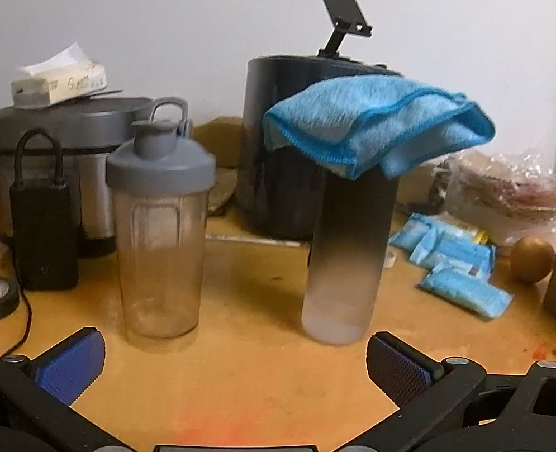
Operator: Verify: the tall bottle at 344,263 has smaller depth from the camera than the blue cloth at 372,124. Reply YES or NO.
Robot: NO
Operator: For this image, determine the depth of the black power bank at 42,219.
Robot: approximately 15.8 inches
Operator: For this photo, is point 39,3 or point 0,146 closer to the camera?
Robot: point 0,146
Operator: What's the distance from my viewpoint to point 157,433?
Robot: approximately 10.7 inches
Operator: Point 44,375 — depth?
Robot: approximately 3.7 inches
